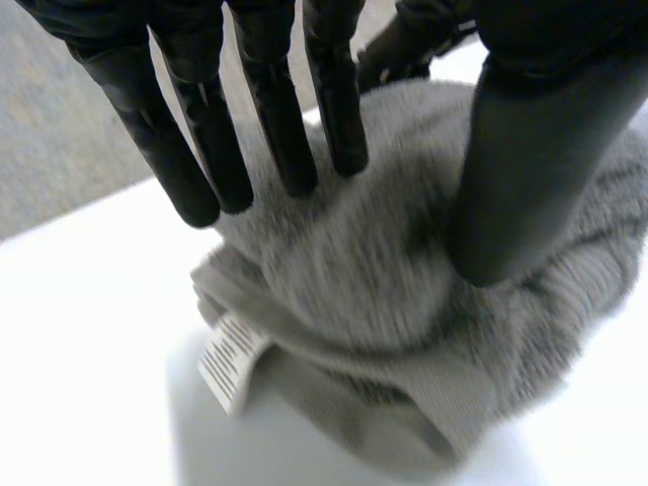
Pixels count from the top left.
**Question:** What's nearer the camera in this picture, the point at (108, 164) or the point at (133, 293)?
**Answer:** The point at (133, 293).

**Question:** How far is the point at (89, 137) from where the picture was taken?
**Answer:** About 601 mm.

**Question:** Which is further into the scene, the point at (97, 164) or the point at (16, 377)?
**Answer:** The point at (97, 164).

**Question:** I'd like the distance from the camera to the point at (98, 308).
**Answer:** About 404 mm.

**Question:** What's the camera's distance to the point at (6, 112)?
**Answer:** About 547 mm.

